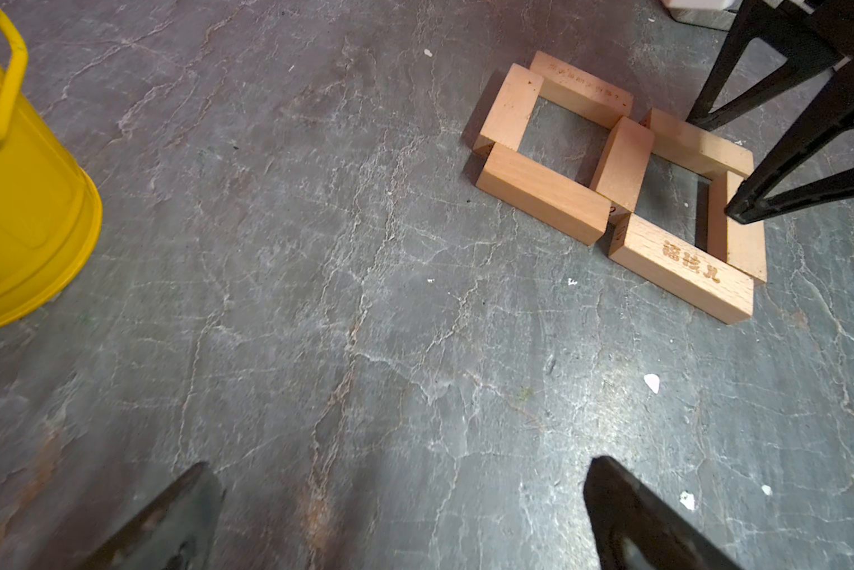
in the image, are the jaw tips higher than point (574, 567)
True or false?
true
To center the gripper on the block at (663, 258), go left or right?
right
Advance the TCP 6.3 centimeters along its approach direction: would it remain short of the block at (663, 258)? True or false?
true
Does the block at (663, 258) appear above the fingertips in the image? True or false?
true
